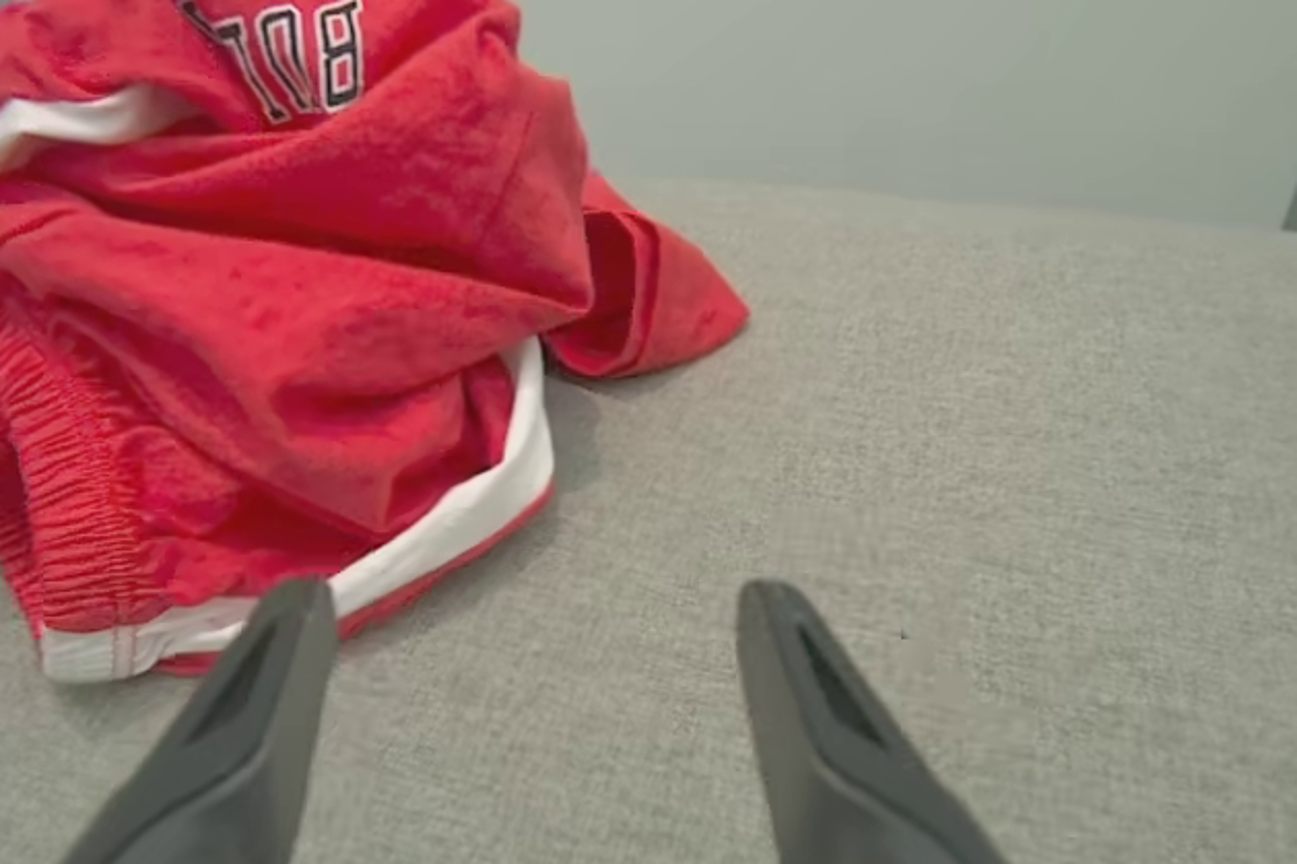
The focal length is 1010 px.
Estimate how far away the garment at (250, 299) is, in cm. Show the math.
True span ≈ 15.4 cm
Edges: (24, 3), (455, 566)
Span in pixels = √((455 − 24)² + (566 − 3)²) = 709 px
Distance from the camera = focal length × true span ÷ span in pixels = 1010 × 15.4 ÷ 709 = 21.9 cm
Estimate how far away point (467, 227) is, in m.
0.223
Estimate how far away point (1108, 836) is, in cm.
18.3
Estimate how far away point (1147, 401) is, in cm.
27.6
